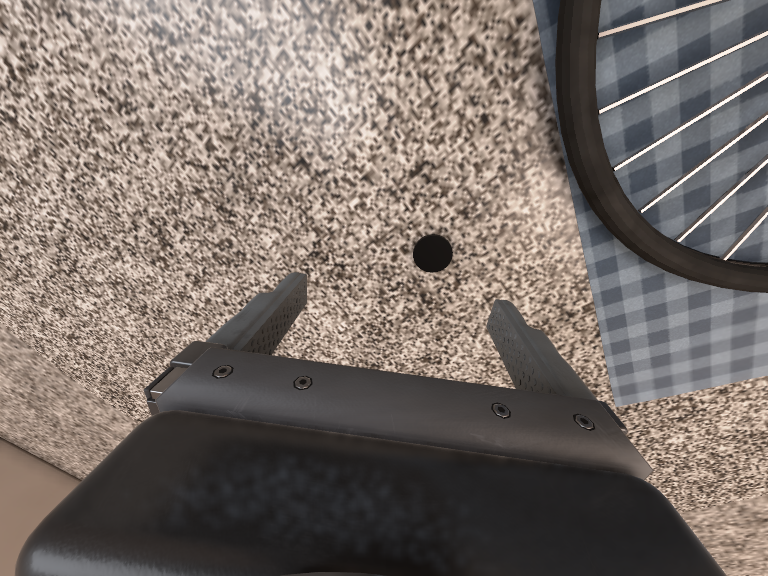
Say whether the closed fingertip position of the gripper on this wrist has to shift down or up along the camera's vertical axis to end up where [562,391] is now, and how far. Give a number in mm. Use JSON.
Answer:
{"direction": "down", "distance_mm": 29}

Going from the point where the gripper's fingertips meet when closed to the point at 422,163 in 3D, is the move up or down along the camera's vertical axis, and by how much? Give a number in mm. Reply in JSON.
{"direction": "up", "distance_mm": 163}

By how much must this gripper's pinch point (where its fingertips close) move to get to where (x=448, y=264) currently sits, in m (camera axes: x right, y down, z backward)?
(0.084, -0.041, -0.224)

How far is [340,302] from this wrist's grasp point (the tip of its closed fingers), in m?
0.300

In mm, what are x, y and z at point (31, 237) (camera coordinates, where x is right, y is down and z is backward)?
(-611, -88, -469)

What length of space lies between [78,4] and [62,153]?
7.60 inches

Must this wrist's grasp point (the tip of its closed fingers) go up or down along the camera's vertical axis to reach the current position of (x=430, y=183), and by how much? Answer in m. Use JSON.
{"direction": "up", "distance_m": 0.142}

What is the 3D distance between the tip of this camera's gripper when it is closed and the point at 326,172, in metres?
0.265

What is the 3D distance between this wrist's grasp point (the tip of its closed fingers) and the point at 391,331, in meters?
0.311

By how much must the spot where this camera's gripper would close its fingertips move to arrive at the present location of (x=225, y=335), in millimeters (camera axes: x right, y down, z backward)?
(-68, 10, 63)

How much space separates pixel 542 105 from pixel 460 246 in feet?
0.583

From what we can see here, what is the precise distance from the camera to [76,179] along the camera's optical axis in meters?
0.407

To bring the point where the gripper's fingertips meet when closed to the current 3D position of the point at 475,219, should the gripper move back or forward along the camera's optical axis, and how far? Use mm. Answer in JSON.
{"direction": "forward", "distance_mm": 198}

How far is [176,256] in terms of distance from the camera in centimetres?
45.0

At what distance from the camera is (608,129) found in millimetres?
298

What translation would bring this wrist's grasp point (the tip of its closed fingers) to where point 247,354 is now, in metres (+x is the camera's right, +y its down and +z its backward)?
(-0.047, 0.011, 0.088)

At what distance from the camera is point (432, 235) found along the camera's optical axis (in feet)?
1.222

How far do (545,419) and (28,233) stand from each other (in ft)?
2.542

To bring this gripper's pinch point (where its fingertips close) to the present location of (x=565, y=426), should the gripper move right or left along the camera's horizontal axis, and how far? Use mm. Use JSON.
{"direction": "right", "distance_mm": 35}

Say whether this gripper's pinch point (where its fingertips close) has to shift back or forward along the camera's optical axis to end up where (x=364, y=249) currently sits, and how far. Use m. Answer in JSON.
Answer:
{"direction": "forward", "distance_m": 0.238}
